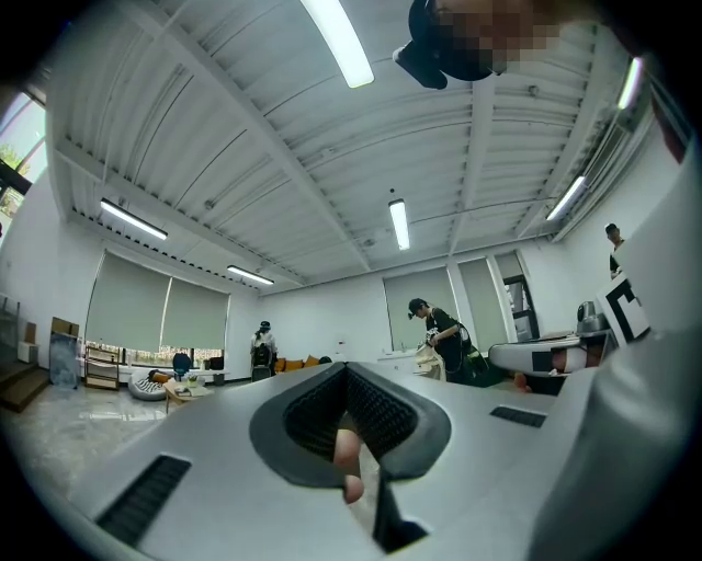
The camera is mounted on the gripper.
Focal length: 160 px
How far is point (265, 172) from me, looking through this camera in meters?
1.54 meters
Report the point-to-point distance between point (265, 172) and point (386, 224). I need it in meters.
1.93 meters
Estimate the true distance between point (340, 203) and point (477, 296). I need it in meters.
3.46 meters
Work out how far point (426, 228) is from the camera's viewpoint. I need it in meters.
2.79 meters
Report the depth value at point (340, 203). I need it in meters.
2.14 meters
